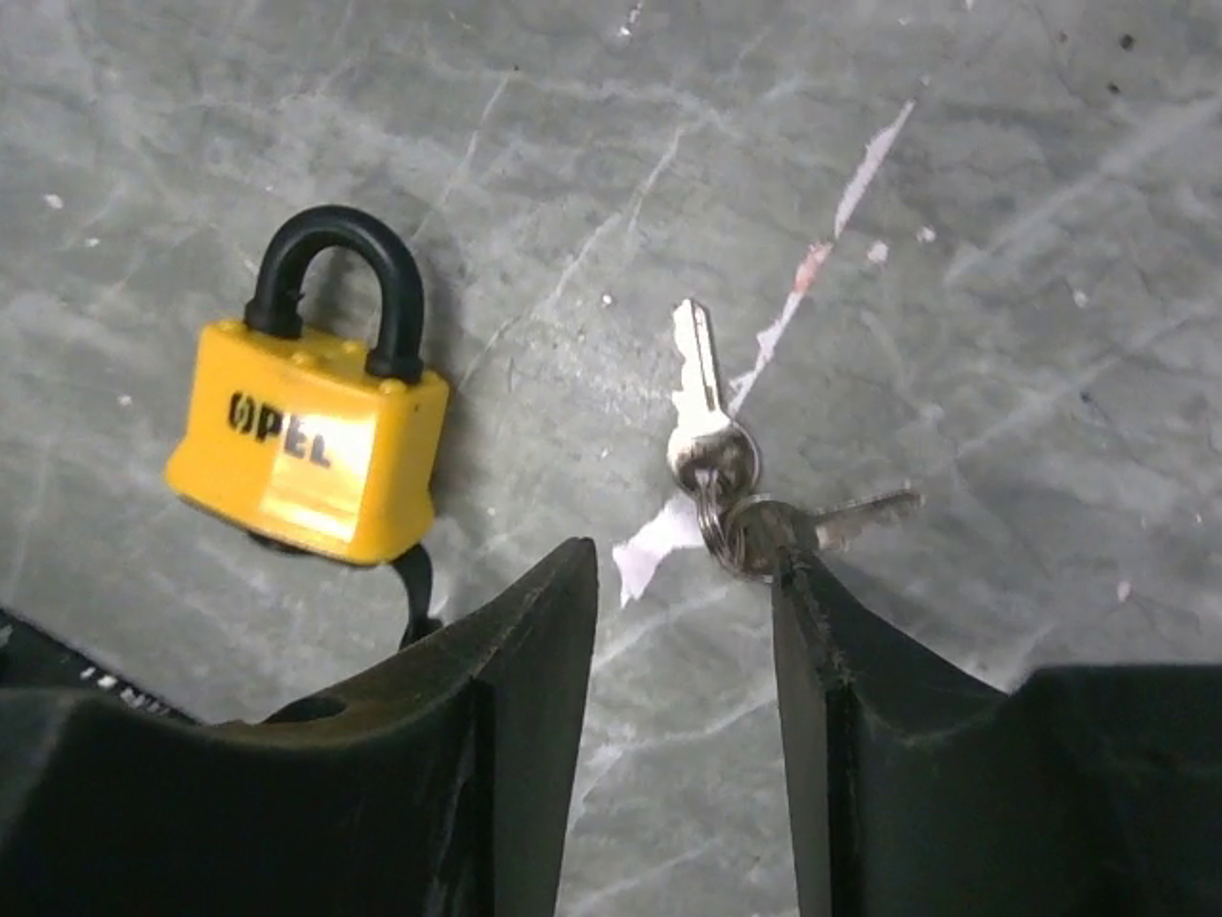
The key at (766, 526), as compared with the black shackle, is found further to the right in the image.
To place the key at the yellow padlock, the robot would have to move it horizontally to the left in the image.
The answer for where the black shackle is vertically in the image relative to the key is up.
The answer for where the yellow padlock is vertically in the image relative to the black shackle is down.
